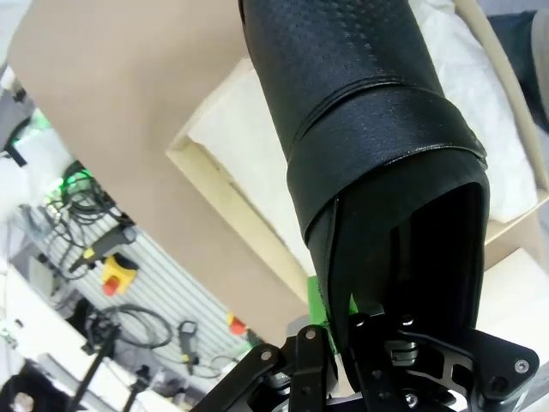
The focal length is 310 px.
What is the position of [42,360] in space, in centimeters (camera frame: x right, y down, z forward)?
(-109.7, 70.2, 104.6)

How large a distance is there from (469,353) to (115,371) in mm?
1151

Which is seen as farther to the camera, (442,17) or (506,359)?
(442,17)

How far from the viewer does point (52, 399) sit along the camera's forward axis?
104.6 cm

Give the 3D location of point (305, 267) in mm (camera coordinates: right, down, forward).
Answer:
(52, 96, 526)

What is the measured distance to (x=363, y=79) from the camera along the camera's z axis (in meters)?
0.09

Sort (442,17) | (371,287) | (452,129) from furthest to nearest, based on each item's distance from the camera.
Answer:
(442,17), (371,287), (452,129)

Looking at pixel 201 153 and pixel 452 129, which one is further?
pixel 201 153

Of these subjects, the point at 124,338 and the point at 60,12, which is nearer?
the point at 60,12

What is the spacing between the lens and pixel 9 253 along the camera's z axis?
0.77m

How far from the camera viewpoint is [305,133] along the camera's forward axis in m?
0.10

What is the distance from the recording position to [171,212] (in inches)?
20.45

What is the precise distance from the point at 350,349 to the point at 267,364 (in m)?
0.03

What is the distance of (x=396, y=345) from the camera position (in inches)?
3.75

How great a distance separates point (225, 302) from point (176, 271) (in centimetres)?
22.4

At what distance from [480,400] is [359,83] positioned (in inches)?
3.92

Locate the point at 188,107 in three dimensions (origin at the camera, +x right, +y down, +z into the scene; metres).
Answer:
(-0.127, -0.151, 0.426)

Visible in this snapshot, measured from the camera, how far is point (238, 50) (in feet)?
1.24

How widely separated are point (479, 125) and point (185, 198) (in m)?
0.44

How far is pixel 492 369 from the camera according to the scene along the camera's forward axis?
0.07 m

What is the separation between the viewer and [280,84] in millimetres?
106

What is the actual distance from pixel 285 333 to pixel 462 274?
574 mm

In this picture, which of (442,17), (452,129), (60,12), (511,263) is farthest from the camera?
(511,263)
